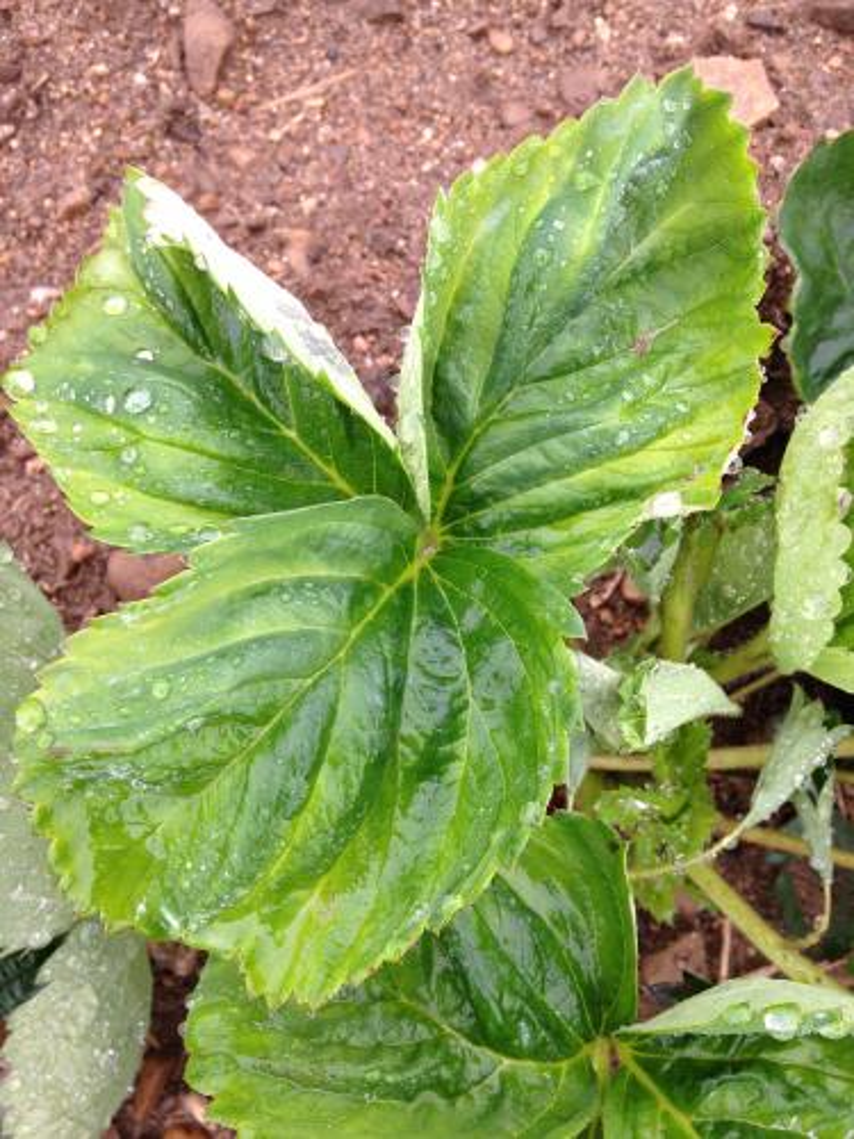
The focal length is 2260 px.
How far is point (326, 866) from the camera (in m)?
0.281
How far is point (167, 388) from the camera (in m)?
0.296
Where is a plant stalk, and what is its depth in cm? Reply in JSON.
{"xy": [757, 928], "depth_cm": 34.2}
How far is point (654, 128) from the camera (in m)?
0.288
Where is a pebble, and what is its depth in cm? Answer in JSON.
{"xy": [741, 85], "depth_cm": 37.2}
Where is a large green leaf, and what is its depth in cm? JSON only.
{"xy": [306, 741], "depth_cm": 27.8}
